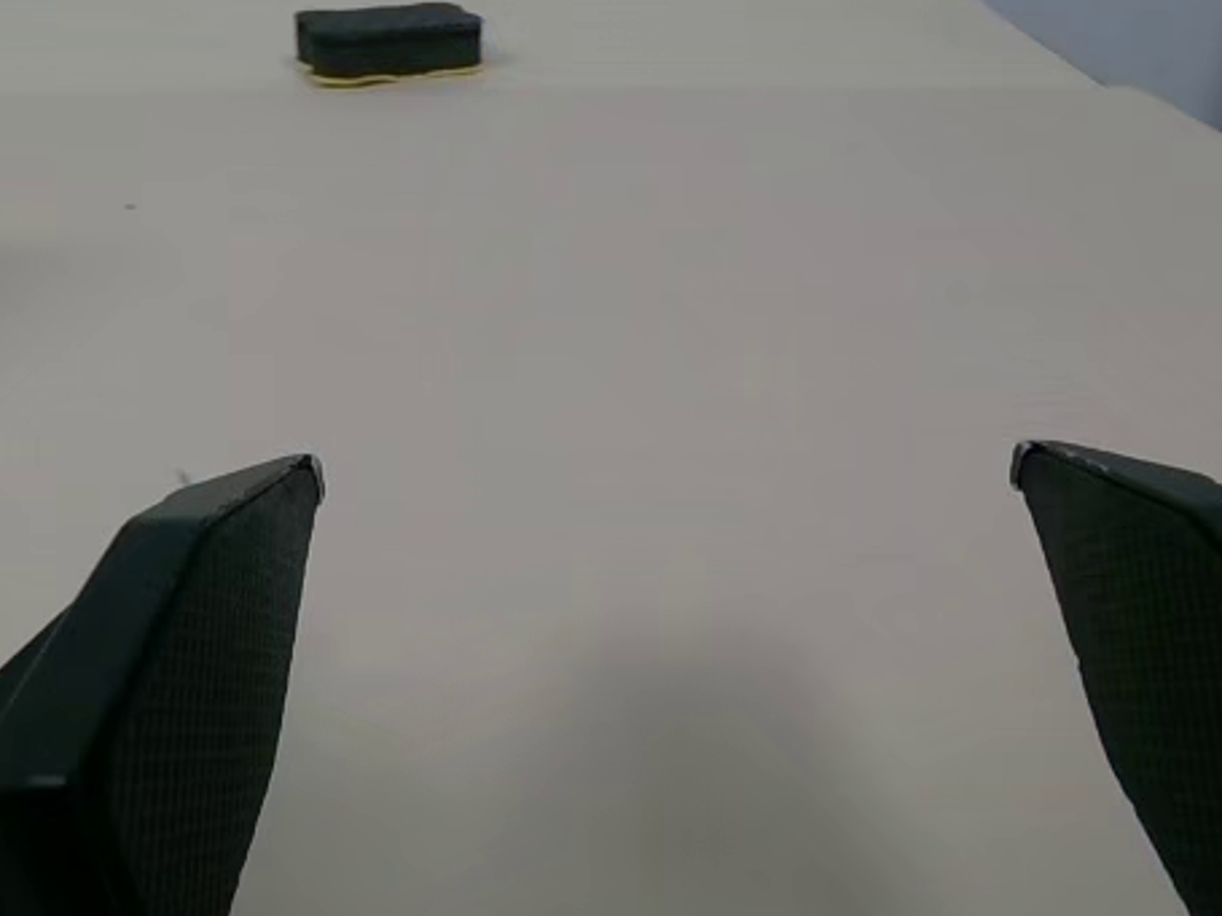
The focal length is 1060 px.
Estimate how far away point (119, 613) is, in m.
0.07
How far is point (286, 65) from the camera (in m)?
0.42
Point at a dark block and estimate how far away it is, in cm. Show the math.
Pixel: (388, 38)
Edges: (296, 49), (481, 39)
Size in pixels = √((481 − 296)² + (49 − 39)²) = 185 px
True size ≈ 7.2 cm
Depth = focal length × true size ÷ size in pixels = 1060 × 7.2 ÷ 185 = 41.3 cm
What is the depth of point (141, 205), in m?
0.30
